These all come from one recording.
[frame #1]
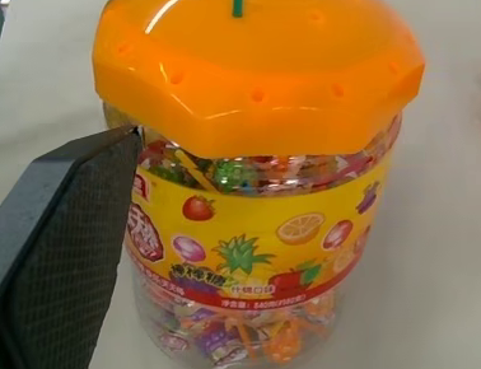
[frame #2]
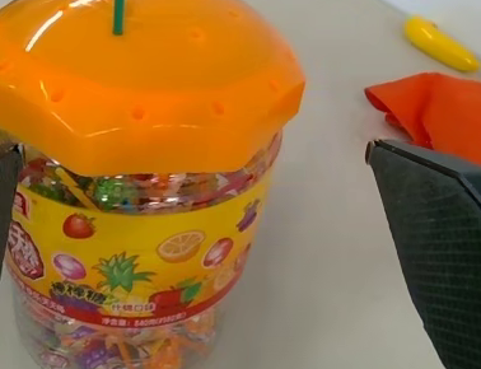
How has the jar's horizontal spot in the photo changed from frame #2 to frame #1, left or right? Right.
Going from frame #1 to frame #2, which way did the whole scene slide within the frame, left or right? Left.
